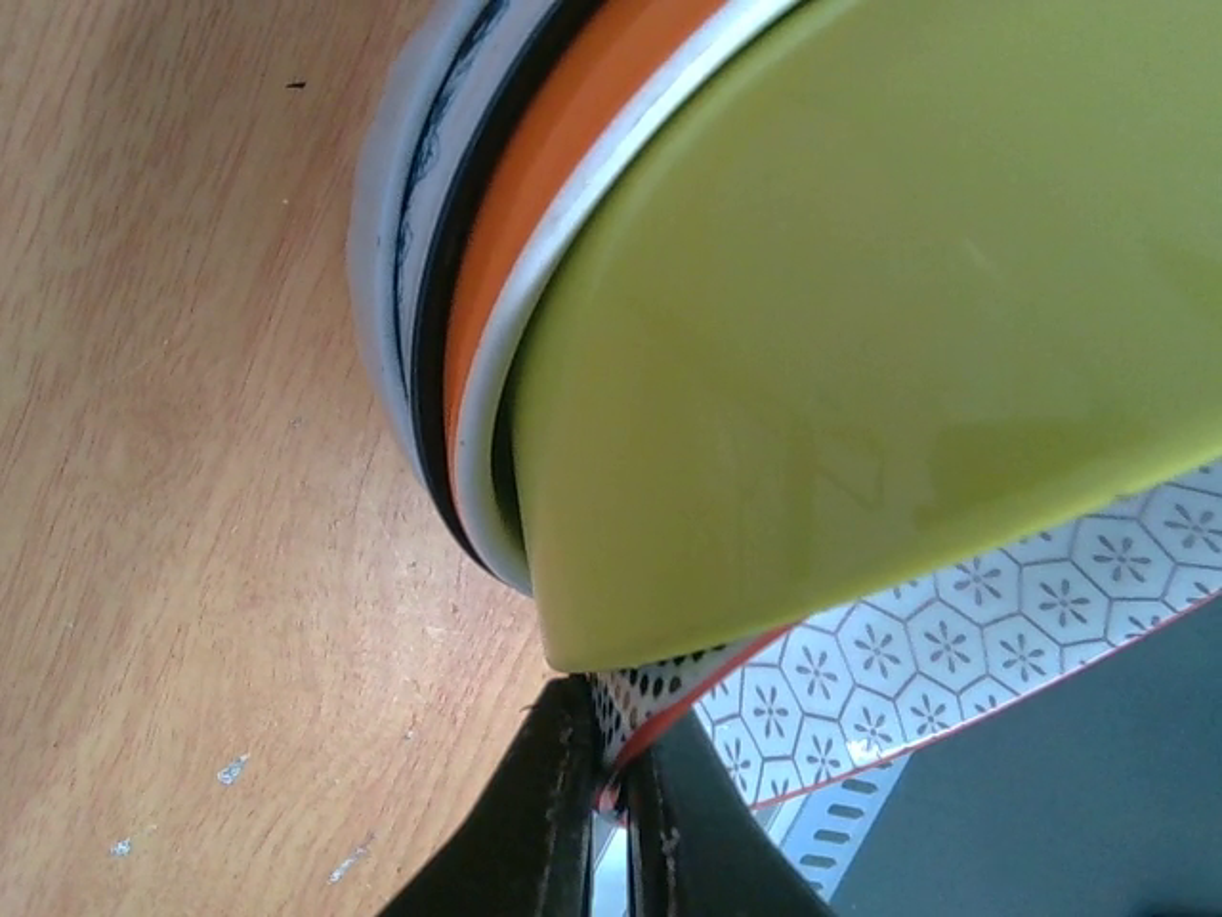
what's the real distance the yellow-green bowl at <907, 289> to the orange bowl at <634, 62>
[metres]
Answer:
~0.033 m
